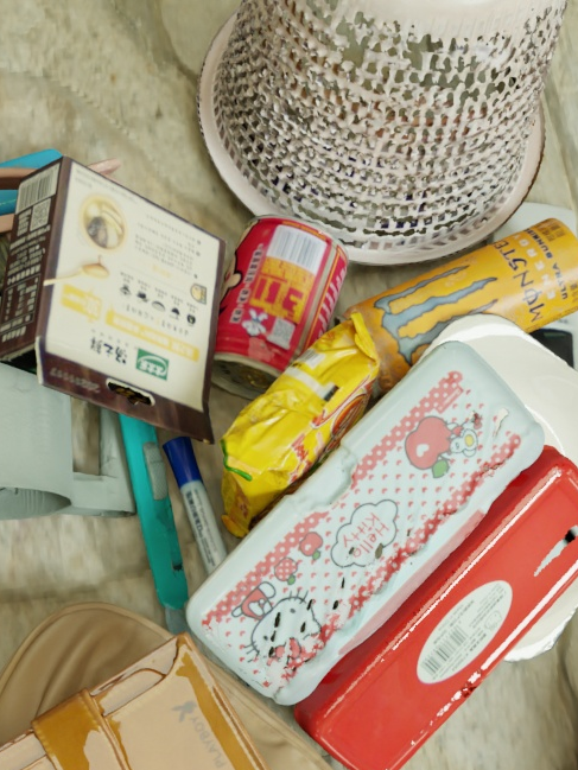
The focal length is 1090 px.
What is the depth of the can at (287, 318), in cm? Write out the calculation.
Opposite edges: (302, 222), (248, 399)
Actual span ≈ 10.8 cm
Span in pixels = √((302 − 248)² + (399 − 222)²) = 185 px
Depth = focal length × actual span / span in pixels = 1090 × 10.8 / 185 = 63.6 cm
